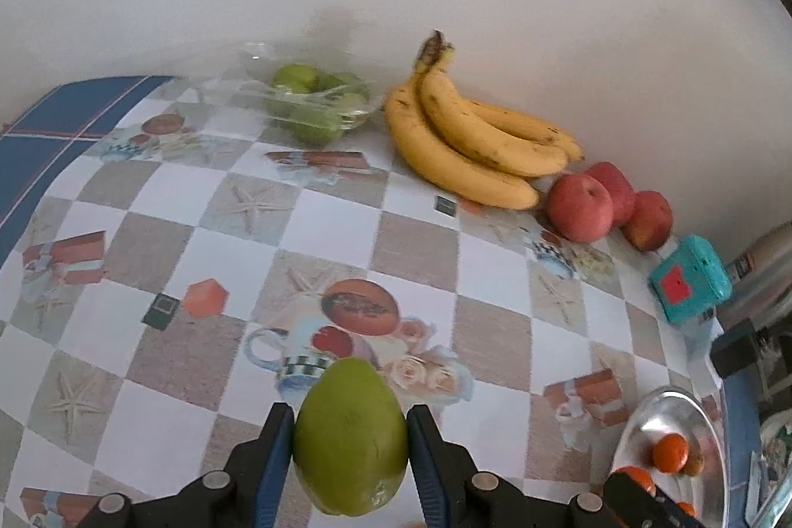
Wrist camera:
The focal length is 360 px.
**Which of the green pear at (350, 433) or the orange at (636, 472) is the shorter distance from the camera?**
The closer one is the green pear.

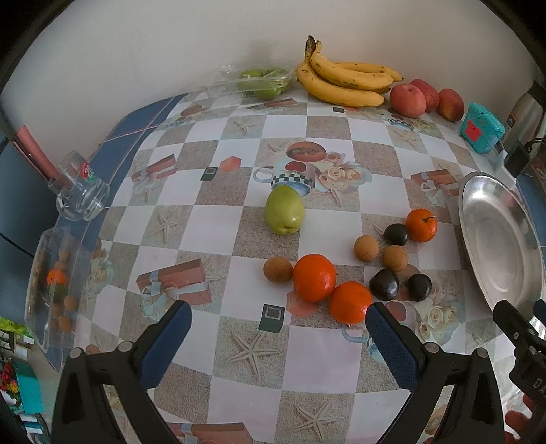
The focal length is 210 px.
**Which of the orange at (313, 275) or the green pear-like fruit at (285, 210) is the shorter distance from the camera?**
The closer one is the orange.

